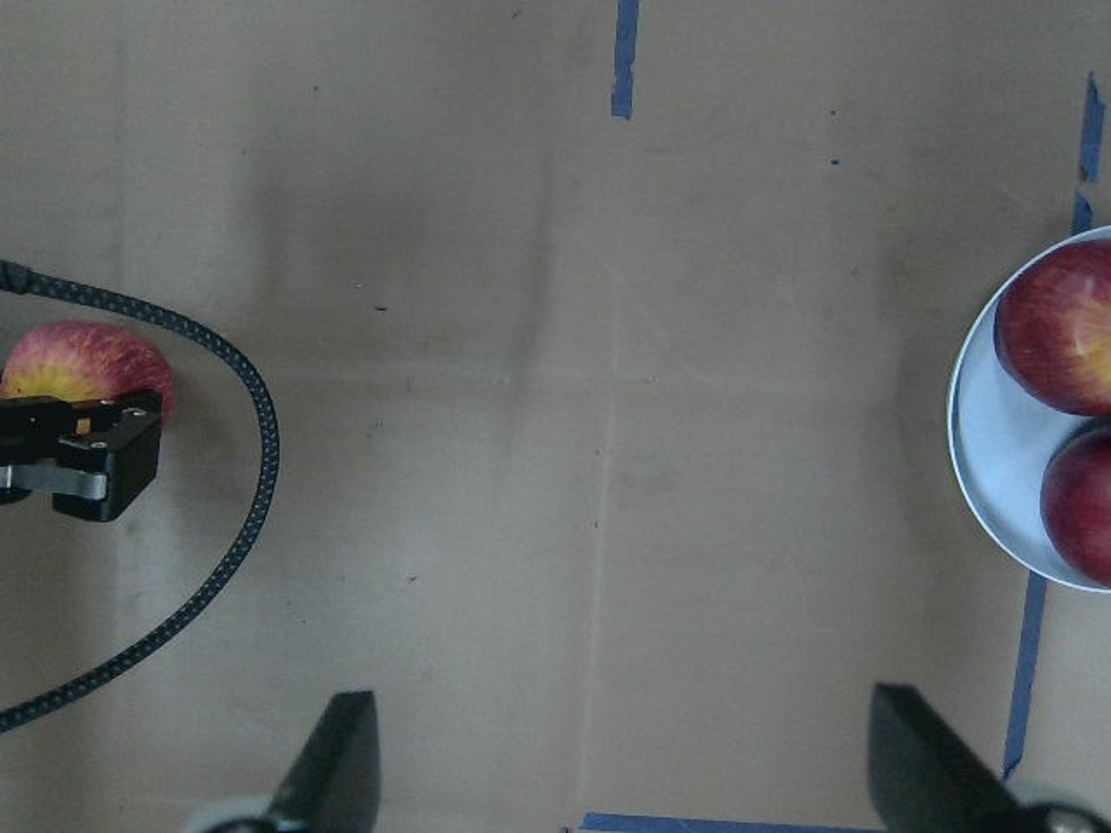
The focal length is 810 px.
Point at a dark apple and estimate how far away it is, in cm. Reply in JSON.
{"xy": [1054, 308], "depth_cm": 34.0}
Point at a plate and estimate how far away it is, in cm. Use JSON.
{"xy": [1004, 434], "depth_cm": 39.9}
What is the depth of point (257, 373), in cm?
40.8
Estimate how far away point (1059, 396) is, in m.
0.353
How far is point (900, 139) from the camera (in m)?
0.392
